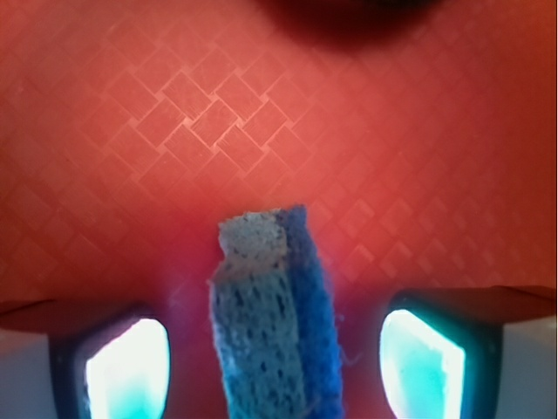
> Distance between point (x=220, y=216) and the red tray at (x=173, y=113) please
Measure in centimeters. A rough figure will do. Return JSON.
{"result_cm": 3}
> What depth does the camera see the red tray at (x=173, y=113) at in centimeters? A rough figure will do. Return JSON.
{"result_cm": 8}
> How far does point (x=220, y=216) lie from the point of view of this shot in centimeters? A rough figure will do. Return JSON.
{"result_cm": 8}
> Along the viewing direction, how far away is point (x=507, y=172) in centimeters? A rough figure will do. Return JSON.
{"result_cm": 10}
